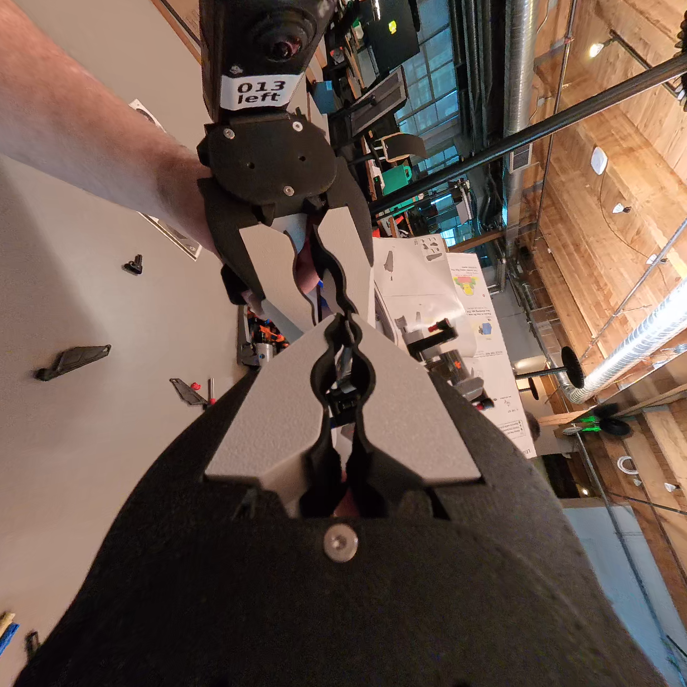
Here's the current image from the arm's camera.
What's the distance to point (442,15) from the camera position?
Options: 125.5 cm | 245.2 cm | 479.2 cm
479.2 cm
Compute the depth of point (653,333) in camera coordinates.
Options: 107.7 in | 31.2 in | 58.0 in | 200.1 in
107.7 in
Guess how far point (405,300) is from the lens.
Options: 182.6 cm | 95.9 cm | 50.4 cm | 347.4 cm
50.4 cm
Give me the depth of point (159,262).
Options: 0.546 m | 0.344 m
0.344 m
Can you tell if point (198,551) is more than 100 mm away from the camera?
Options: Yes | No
No
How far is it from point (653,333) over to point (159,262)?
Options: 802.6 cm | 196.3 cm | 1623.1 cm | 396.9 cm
396.9 cm
